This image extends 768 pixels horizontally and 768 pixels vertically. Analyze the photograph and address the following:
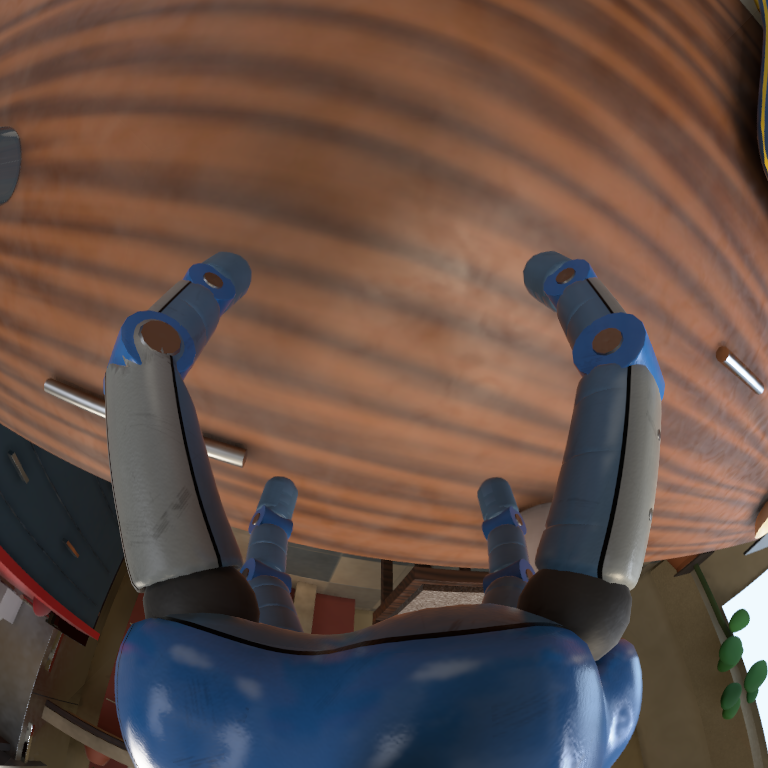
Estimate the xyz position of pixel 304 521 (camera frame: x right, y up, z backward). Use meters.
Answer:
(-0.080, -0.139, -0.321)

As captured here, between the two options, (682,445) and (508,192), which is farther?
(682,445)

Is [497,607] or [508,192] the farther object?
[508,192]

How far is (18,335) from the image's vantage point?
20.2 centimetres

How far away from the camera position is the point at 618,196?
0.513 feet

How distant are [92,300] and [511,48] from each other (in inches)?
12.92

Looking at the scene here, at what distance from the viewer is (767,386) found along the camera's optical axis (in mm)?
232

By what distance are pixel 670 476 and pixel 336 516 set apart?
0.395 m

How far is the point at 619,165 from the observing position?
0.145 metres

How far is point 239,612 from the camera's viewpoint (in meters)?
0.039

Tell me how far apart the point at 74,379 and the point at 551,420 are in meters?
0.428

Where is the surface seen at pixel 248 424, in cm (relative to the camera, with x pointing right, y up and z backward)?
(-10.6, -3.2, -25.3)

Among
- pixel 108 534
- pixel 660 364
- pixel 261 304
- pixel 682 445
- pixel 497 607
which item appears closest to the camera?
pixel 497 607

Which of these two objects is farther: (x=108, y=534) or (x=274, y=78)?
(x=108, y=534)

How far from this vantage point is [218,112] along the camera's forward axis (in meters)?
0.134

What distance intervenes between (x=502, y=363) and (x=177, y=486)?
0.213m

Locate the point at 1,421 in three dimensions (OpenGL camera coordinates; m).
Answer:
(-0.555, -0.054, -0.269)

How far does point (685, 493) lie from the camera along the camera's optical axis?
32.8 cm

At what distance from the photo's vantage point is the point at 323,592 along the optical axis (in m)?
2.157

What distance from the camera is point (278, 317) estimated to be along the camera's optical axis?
0.205 meters

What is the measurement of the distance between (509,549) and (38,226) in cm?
38.5

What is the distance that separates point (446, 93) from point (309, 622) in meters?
2.466

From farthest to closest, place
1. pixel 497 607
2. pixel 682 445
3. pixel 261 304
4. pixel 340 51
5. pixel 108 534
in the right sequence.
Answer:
pixel 108 534, pixel 682 445, pixel 261 304, pixel 340 51, pixel 497 607
